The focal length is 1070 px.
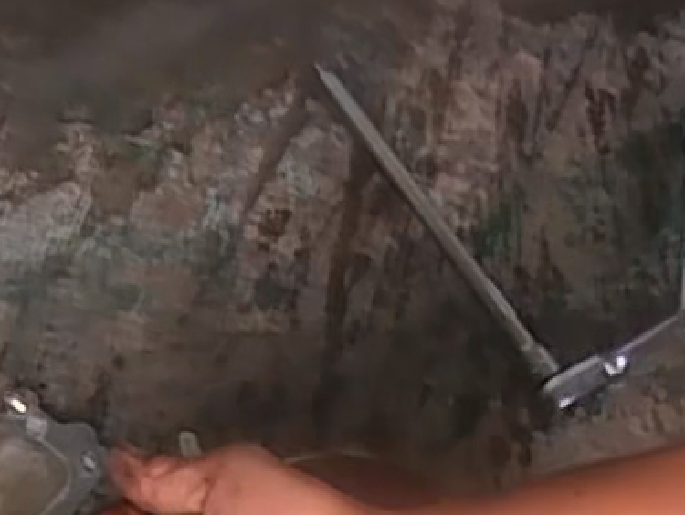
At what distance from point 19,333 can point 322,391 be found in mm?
175

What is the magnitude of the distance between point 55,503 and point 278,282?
0.168 m

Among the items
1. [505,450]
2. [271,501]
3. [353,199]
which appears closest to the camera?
[271,501]

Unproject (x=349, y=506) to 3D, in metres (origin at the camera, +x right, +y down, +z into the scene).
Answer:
(0.002, 0.082, 0.351)

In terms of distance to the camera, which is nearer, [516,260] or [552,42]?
[516,260]

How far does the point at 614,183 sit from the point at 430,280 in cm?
12.4

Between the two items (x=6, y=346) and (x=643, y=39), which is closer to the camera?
(x=6, y=346)

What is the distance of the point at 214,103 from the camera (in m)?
0.665

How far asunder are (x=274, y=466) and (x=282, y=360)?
0.744 ft

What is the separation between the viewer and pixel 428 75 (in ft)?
2.201

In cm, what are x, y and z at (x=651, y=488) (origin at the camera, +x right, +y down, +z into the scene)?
(9.4, 7.0, 32.8)

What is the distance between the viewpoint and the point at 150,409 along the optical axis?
58.1cm

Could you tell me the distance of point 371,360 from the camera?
583 mm

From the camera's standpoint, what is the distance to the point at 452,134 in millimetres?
649

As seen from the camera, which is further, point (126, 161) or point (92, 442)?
point (126, 161)

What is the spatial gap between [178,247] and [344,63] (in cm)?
16.1

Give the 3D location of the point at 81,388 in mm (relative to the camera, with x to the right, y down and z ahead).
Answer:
(-143, 71, 584)

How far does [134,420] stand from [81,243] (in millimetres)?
116

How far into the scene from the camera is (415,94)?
66.6 cm

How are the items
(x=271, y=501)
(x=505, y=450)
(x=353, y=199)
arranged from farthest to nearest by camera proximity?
(x=353, y=199)
(x=505, y=450)
(x=271, y=501)

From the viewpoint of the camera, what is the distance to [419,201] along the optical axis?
626 mm

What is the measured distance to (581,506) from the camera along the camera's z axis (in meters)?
0.334

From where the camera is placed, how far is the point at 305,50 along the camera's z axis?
68.9 centimetres
